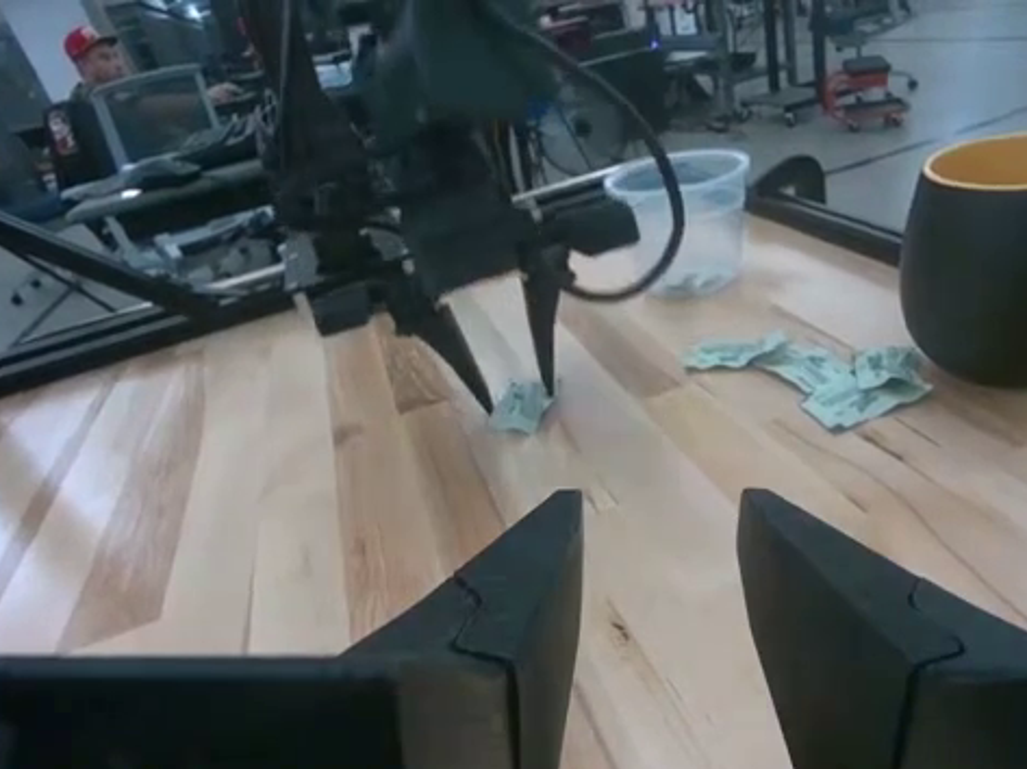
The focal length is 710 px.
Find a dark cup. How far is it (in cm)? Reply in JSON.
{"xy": [1023, 248], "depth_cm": 30.2}
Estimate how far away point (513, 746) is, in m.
0.06
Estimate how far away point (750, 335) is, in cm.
45.9
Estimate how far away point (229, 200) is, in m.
1.08
